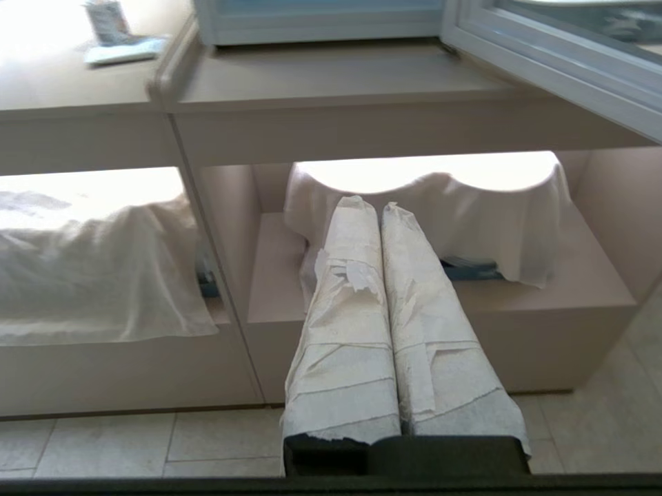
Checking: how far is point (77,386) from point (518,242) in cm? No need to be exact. Around 104cm
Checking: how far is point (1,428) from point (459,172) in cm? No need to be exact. Around 132cm
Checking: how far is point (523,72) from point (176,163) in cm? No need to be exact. Around 47cm
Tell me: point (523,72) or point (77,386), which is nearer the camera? Point (523,72)
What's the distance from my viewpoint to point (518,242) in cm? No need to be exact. Around 83cm
